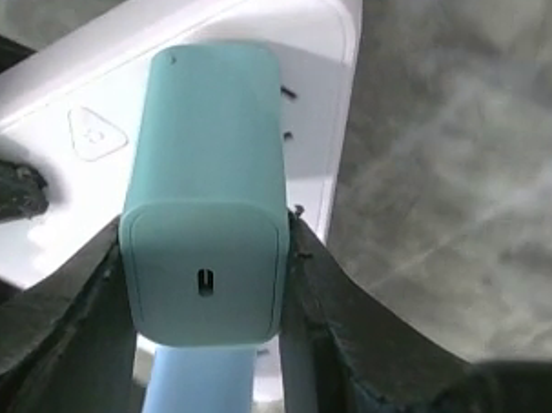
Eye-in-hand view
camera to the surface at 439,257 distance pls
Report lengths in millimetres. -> It's about 216 millimetres away.
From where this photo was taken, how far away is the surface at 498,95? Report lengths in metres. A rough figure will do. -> Maybe 0.18 metres.
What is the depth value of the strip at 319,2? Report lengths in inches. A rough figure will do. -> Roughly 5 inches.
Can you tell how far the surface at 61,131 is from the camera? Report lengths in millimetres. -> It's 160 millimetres away.
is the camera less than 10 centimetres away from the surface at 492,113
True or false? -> False
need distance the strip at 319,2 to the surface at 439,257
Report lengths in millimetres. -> My estimate is 106 millimetres.
